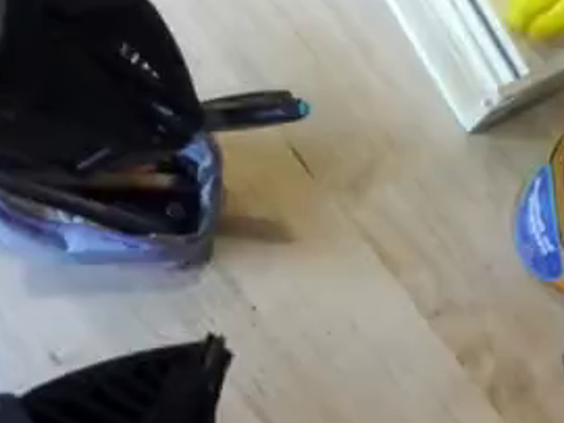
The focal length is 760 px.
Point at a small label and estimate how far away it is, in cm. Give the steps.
Position in the image: (535, 215)
Edge pixels: (530, 184), (542, 277)
Size in pixels = √((542 − 530)² + (277 − 184)²) = 94 px
True size ≈ 6.9 cm
Depth = focal length × true size / size in pixels = 760 × 6.9 / 94 = 55.8 cm
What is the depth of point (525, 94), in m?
0.568
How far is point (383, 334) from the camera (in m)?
0.543
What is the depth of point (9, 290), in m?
0.479
